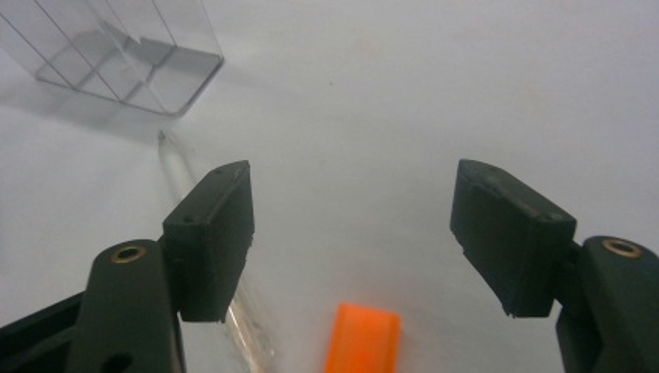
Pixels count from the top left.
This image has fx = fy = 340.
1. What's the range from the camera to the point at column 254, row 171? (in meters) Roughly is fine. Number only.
0.18
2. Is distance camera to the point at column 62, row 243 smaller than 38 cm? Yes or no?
Yes.
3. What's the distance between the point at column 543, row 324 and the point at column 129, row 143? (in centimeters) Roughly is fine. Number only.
23
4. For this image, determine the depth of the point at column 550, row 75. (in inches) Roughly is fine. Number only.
8
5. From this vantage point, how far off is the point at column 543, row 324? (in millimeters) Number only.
134
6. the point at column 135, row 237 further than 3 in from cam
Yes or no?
Yes.
